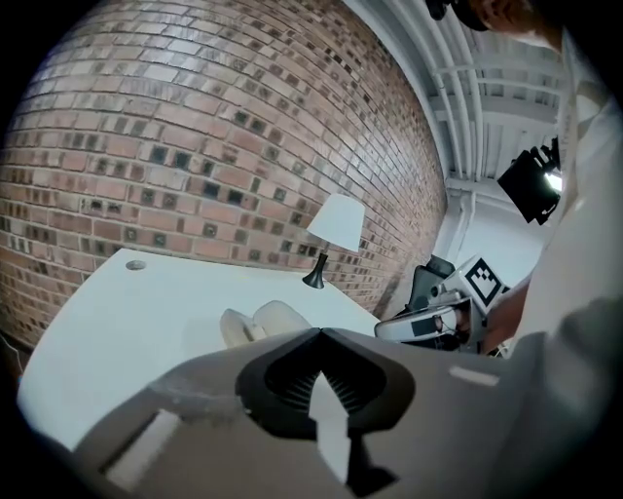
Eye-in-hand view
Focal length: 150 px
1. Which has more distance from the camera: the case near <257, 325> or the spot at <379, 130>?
spot at <379, 130>
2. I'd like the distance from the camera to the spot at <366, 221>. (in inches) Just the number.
32.9
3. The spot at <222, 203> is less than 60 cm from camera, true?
yes
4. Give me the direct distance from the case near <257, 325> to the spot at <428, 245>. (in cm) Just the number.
253.0
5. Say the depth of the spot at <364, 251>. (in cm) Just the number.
92.7
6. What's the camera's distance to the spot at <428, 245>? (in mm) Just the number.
1930
